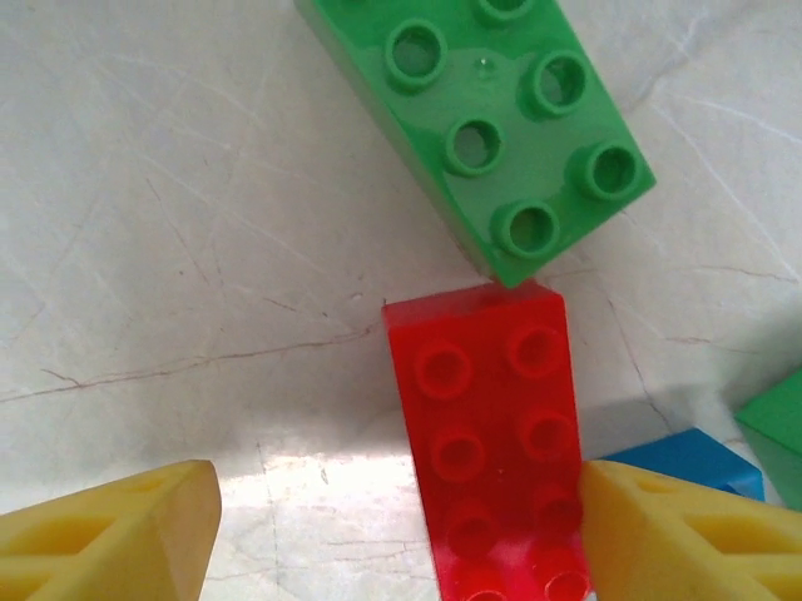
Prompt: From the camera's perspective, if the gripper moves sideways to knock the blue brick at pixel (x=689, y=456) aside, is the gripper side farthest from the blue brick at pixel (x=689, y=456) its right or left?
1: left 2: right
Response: 1

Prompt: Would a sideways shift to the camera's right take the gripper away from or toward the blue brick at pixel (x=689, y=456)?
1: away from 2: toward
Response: 2

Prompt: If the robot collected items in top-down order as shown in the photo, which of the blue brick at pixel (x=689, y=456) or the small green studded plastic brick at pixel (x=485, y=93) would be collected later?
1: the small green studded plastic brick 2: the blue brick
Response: 2

